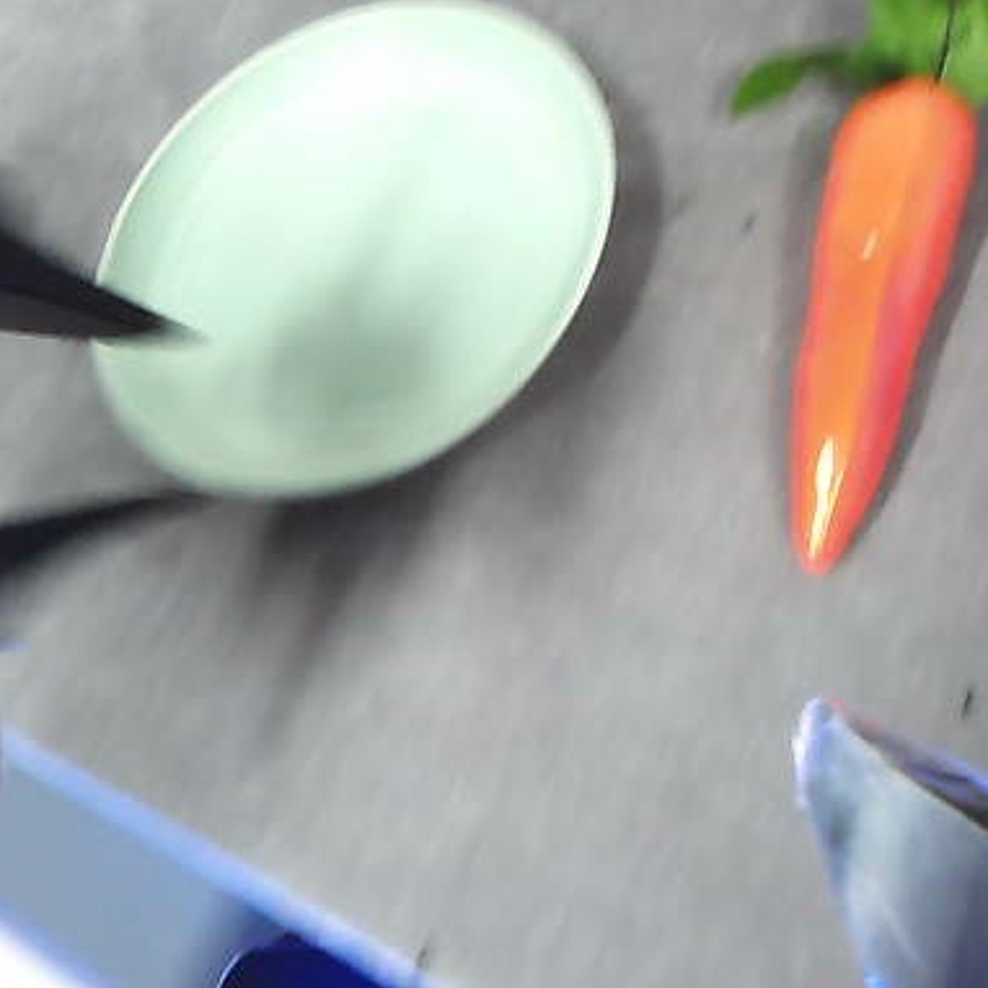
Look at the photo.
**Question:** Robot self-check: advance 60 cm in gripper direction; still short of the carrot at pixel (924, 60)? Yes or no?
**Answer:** No.

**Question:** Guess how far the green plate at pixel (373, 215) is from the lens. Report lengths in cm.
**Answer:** Approximately 44.7 cm.

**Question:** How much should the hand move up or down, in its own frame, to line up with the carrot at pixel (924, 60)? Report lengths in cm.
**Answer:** Up: 7.0 cm.

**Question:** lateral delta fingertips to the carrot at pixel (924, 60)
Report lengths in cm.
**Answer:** Right: 15.8 cm.

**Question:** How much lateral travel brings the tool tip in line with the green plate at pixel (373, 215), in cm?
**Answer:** Left: 1.3 cm.

